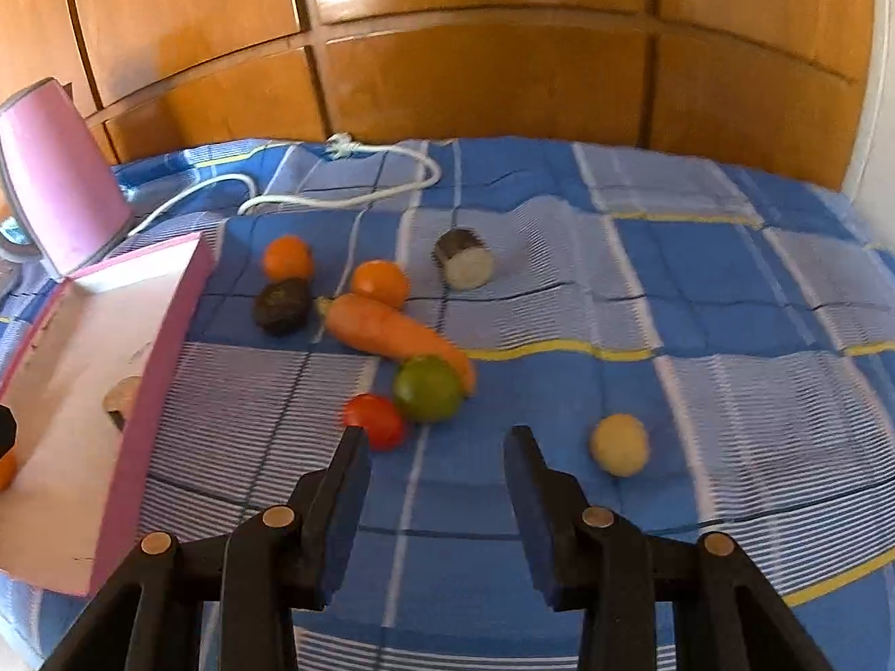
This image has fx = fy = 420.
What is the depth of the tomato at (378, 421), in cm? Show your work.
Actual span ≈ 3.1 cm
Edge pixels: (350, 399), (402, 440)
Span in the image = √((402 - 350)² + (440 - 399)²) = 66 px
Depth = focal length · actual span / span in the image = 420 · 3.1 / 66 = 19.7 cm
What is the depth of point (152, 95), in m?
0.425
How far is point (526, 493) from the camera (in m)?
0.093
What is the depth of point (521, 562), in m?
0.147
